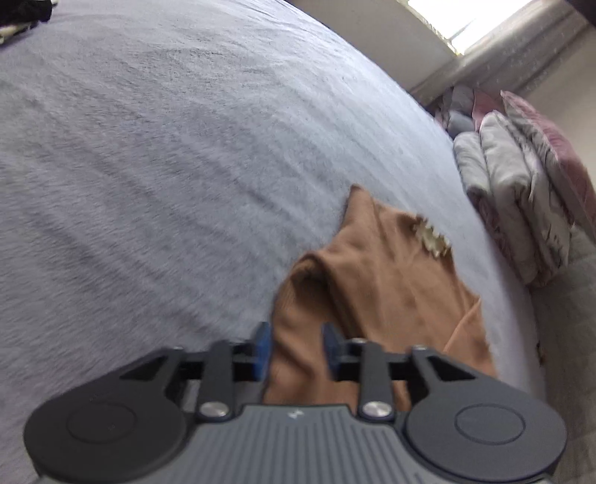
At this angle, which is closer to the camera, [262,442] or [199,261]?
[262,442]

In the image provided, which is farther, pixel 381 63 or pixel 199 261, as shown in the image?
pixel 381 63

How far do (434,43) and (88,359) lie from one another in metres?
2.540

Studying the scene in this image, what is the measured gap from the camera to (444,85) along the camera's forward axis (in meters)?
1.592

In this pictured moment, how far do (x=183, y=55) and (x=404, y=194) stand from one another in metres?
0.378

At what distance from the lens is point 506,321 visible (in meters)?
0.495

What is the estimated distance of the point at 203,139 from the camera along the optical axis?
0.212 metres

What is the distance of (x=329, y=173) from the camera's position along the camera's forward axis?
29.8 centimetres

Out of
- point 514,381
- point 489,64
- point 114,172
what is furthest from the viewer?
point 489,64

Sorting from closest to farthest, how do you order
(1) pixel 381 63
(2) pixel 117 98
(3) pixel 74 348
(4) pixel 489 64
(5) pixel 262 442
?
(5) pixel 262 442 → (3) pixel 74 348 → (2) pixel 117 98 → (4) pixel 489 64 → (1) pixel 381 63

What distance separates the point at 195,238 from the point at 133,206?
4.7cm

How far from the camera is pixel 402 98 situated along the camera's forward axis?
2.958 feet

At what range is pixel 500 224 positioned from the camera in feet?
2.342

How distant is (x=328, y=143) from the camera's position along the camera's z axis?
33.3 cm

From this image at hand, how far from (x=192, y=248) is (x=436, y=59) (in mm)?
2445

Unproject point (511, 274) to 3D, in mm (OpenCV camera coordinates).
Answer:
(717, 43, 718)

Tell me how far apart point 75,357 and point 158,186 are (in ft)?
0.401

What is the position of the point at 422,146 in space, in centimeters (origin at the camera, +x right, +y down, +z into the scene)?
(34.6, -31.5, 65.8)

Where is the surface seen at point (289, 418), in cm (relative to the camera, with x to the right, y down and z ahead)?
(-0.1, 3.6, 5.7)

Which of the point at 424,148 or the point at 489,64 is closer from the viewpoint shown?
the point at 424,148

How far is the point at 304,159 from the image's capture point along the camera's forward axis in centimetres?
28.1

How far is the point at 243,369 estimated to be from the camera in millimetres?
95

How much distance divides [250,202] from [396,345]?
0.576 ft
